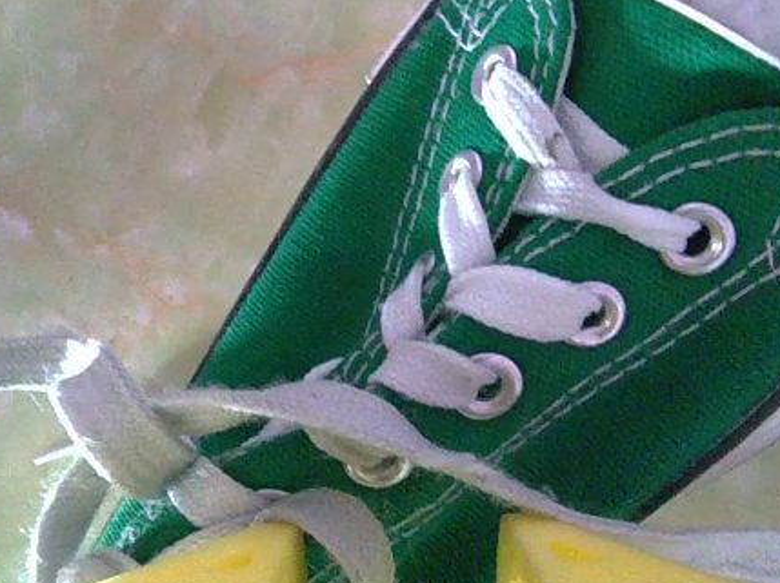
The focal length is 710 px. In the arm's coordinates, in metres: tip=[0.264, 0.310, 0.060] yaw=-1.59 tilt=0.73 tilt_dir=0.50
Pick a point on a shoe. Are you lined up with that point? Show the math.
Shoe: pixel (628, 211)
Going straight down, the gripper lands at: (402, 552)
Offset right in the image ≈ 0.032 m
Offset up in the image ≈ 0.043 m
Image right, in the arm's axes = (cos(yaw), sin(yaw)) = (cos(-1.59), sin(-1.59)) = (-0.019, -1.000)
Image up, in the arm's axes = (-sin(yaw), cos(yaw)) = (1.000, -0.019)
Move = offset right × image right + offset up × image up = 0.032 × (-0.019, -1.000) + 0.043 × (1.000, -0.019) = (0.042, -0.033) m
Goal = tip + move = (0.264, 0.310) + (0.042, -0.033) = (0.306, 0.277) m
Length of the move = √(0.042² + (-0.033)²) = 0.053 m
Lined up (within 0.02 m)? 0.053 ≥ 0.02, so no
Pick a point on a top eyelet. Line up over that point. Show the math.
Top eyelet: pixel (720, 238)
Going straight down, the gripper lands at: (402, 552)
Offset right in the image ≈ 0.042 m
Offset up in the image ≈ 0.039 m
Image right, in the arm's axes = (cos(yaw), sin(yaw)) = (cos(-1.59), sin(-1.59)) = (-0.019, -1.000)
Image up, in the arm's axes = (-sin(yaw), cos(yaw)) = (1.000, -0.019)
Move = offset right × image right + offset up × image up = 0.042 × (-0.019, -1.000) + 0.039 × (1.000, -0.019) = (0.038, -0.043) m
Goal = tip + move = (0.264, 0.310) + (0.038, -0.043) = (0.302, 0.267) m
Length of the move = √(0.038² + (-0.043)²) = 0.057 m
Lined up before the move (within 0.02 m)? 0.057 ≥ 0.02, so no
